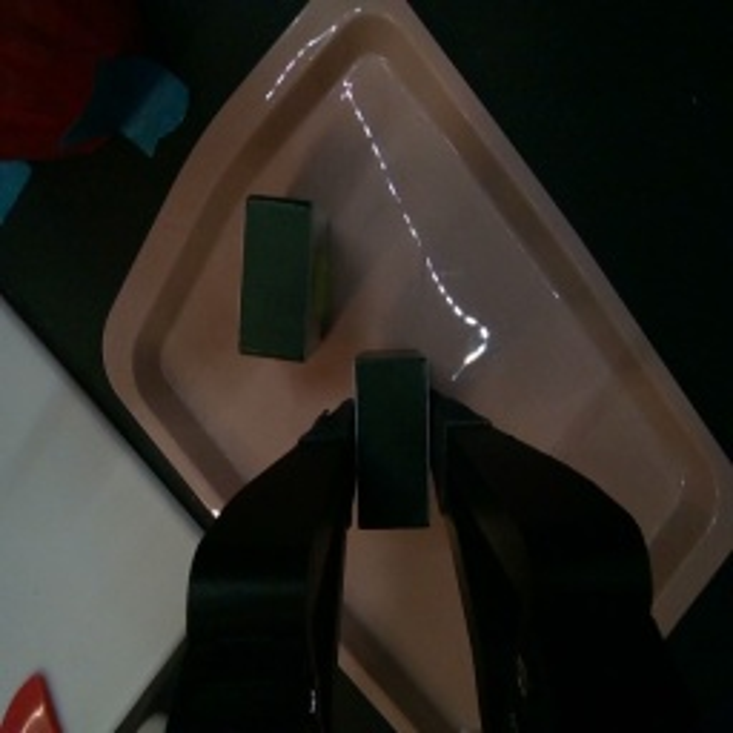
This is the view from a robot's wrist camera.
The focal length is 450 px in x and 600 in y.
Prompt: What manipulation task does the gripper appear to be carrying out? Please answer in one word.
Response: Grasping

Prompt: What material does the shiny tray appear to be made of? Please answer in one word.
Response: Plastic

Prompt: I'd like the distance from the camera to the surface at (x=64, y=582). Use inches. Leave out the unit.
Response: 7.2

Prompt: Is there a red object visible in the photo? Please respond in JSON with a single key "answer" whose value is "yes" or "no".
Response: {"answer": "yes"}

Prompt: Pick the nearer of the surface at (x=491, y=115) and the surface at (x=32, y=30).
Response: surface at (x=32, y=30)

